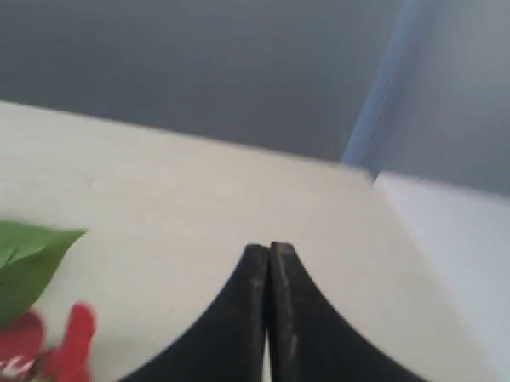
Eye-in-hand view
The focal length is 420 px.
the bloom at (52, 353) left-right offset:
0.157m left
tool tip to the bloom at (52, 353) along axis:
0.141m
